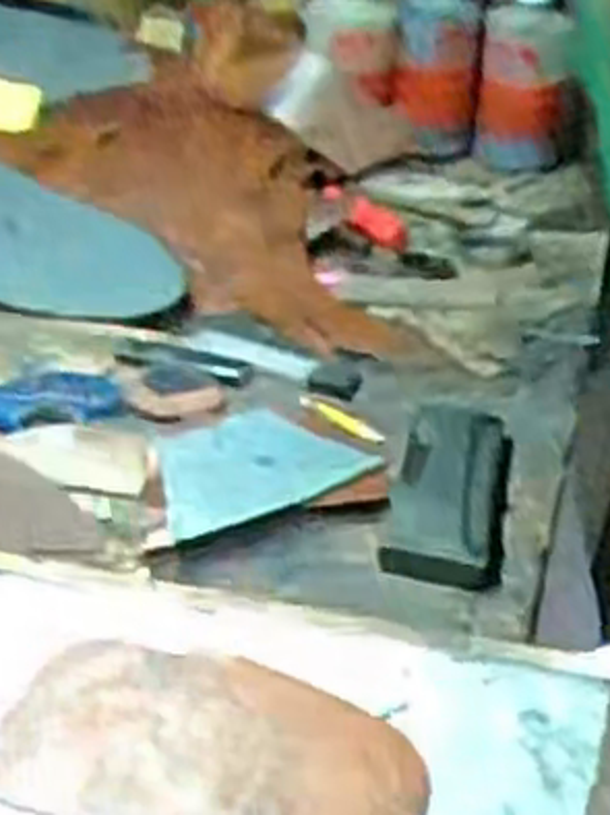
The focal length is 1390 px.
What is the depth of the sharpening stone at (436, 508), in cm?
73.7
